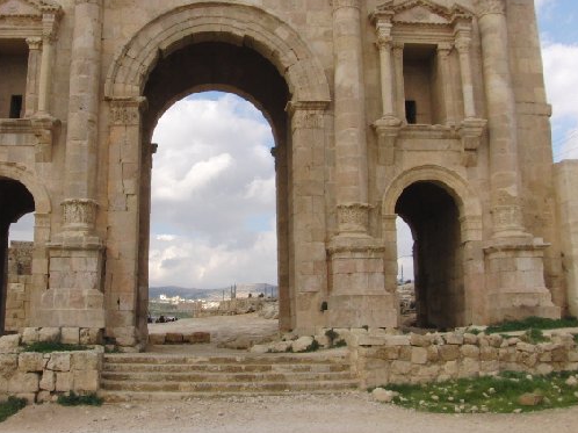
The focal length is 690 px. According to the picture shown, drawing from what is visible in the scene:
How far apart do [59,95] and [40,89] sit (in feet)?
1.70

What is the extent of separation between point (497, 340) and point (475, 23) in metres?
9.20

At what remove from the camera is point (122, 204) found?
1636 cm

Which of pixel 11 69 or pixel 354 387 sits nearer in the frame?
pixel 354 387

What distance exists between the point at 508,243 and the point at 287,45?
23.8 ft

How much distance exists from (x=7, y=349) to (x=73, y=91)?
631cm

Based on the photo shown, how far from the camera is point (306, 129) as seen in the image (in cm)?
1723

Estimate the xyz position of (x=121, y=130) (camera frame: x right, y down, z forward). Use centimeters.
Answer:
(-412, -211, 1666)

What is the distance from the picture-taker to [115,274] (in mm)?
16097

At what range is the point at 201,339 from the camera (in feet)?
74.1

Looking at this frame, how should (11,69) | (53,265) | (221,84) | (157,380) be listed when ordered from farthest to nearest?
(221,84)
(11,69)
(53,265)
(157,380)

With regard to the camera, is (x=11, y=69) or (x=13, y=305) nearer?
(x=11, y=69)

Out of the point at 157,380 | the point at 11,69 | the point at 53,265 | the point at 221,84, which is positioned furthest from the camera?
the point at 221,84

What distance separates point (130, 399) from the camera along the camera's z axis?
38.4 ft

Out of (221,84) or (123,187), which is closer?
(123,187)

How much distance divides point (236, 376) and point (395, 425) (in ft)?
12.3

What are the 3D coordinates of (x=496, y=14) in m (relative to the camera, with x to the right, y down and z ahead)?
(5.37, -5.26, 18.17)

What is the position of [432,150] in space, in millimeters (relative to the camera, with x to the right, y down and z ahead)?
(3610, -1689, 17761)

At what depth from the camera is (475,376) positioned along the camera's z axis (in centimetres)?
1262

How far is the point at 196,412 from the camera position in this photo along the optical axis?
11.0 metres

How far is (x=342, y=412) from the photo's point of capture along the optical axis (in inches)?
430

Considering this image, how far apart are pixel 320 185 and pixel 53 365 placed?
25.8 feet

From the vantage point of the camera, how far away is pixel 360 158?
16.8m
